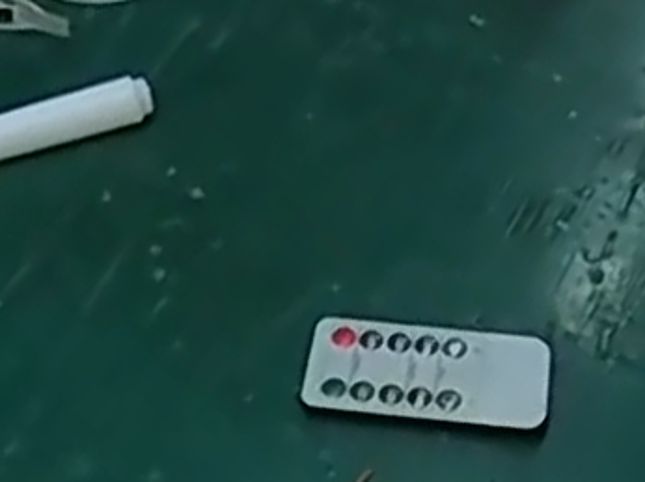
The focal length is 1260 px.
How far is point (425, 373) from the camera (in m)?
0.43
